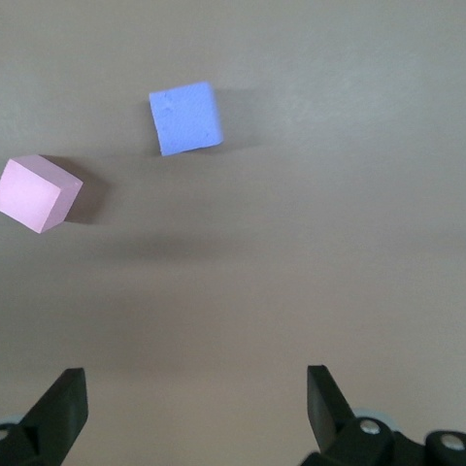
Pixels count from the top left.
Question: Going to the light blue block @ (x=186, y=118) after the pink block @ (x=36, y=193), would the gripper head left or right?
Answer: right

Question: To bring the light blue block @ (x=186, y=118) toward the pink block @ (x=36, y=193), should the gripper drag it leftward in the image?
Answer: yes

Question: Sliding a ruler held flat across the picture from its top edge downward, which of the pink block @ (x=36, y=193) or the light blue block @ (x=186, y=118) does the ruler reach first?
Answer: the light blue block

